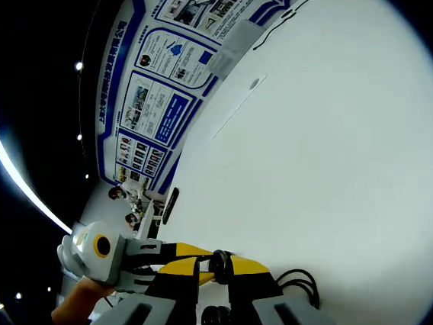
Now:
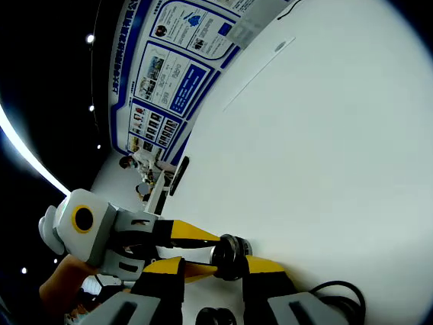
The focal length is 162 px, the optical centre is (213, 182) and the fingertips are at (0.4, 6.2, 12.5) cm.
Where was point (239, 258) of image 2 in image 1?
[227, 266]
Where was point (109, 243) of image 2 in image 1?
[122, 265]
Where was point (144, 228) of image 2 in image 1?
[152, 251]
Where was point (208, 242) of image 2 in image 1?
[205, 256]
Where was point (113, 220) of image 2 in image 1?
[124, 246]
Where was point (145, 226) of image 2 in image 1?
[154, 250]
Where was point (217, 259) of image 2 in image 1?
[213, 268]
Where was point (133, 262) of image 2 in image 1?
[146, 278]
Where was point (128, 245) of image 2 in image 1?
[140, 265]
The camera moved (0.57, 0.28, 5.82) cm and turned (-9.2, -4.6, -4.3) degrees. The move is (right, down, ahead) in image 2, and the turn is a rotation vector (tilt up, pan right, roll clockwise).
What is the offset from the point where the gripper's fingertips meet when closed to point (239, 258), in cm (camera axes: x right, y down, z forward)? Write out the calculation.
Same point in image 1: (227, 266)
Lens distortion: too large to triangulate
Depth by eye: about 12.0 cm
Right of the camera: about 2.1 cm
Down from the camera: about 6.2 cm
Offset = (right, down, depth) - fingertips = (2.1, 6.2, 12.0) - (0.4, 6.2, 12.5) = (1.7, 0.0, -0.5) cm
Between the fingers? yes
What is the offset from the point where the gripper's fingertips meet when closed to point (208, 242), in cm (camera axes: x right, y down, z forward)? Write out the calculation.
Same point in image 1: (205, 256)
Lens distortion: too large to triangulate
Depth by eye: about 14.2 cm
Right of the camera: about -0.5 cm
Down from the camera: about 5.5 cm
Offset = (right, down, depth) - fingertips = (-0.5, 5.5, 14.2) - (0.4, 6.2, 12.5) = (-0.9, -0.7, 1.7) cm
Between the fingers? no
